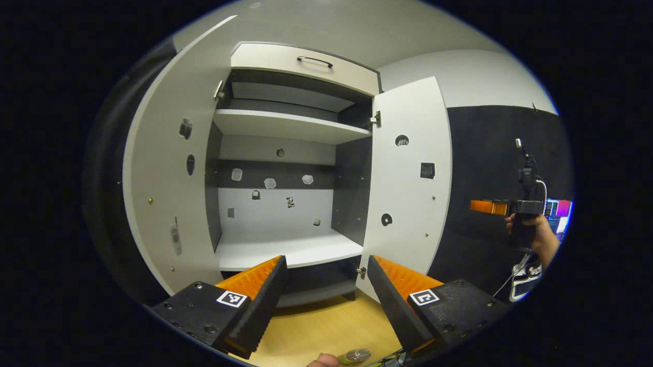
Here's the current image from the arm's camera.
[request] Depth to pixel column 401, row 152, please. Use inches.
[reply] 15.1 inches
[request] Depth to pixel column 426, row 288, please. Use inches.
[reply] 2.9 inches
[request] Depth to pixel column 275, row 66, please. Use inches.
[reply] 12.9 inches
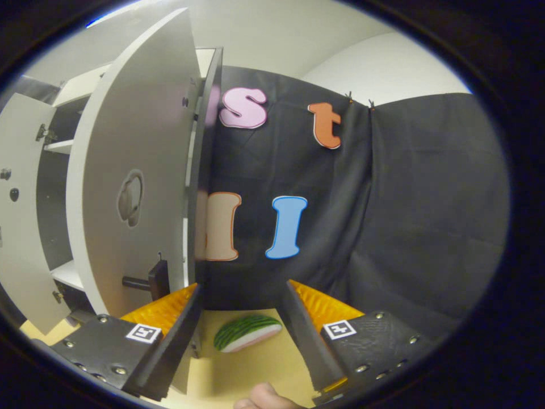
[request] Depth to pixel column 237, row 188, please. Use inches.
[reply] 27.3 inches
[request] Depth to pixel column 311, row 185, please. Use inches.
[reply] 31.0 inches
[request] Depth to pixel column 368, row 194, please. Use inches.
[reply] 34.1 inches
